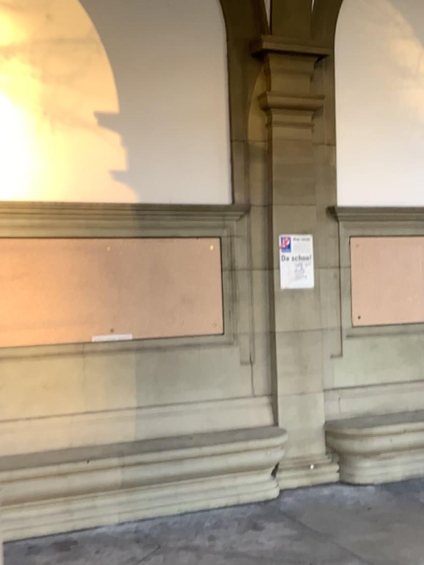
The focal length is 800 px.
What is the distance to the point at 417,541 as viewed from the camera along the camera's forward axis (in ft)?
15.8

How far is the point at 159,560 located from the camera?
4693 mm

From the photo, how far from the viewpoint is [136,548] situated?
16.2 ft

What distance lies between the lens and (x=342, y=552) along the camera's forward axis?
4.69 metres
